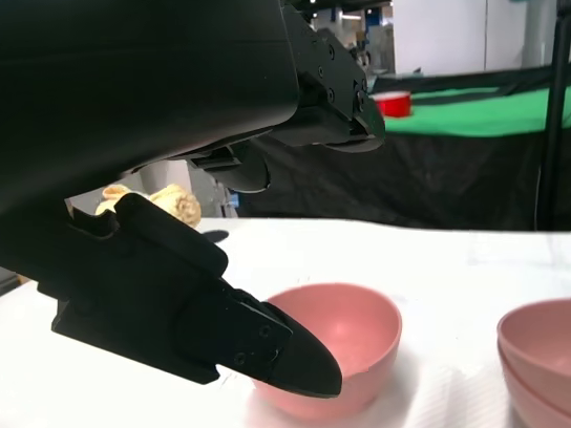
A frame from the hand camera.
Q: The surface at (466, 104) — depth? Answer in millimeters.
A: 829 millimeters.
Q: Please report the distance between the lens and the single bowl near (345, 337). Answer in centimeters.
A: 32.1 centimeters.
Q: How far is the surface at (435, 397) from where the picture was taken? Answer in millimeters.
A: 278 millimeters.
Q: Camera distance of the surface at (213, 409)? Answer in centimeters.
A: 29.5 centimeters.
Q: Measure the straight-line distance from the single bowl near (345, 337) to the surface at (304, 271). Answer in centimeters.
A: 16.4 centimeters.
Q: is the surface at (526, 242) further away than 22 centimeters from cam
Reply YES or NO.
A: YES.
